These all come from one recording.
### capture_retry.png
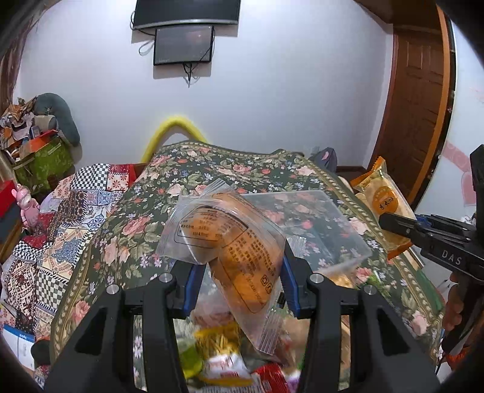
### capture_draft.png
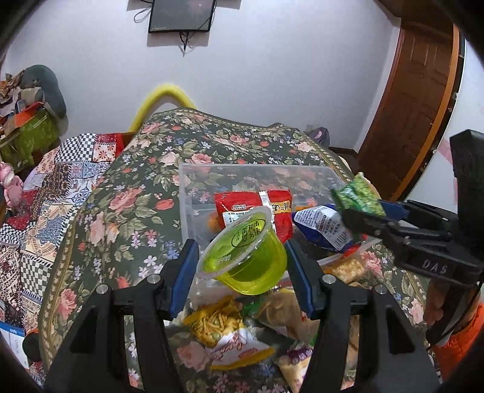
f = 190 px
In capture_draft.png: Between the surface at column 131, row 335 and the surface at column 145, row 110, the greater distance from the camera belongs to the surface at column 145, row 110.
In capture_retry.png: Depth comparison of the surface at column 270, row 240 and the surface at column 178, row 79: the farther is the surface at column 178, row 79.
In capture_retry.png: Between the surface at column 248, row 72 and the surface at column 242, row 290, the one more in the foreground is the surface at column 242, row 290.
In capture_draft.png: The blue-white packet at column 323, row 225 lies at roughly 214 mm from the camera.
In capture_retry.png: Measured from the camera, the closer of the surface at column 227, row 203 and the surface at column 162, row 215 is the surface at column 227, row 203.
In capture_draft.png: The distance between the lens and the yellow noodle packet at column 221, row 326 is 148 mm.
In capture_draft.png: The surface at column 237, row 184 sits 275 mm from the camera.
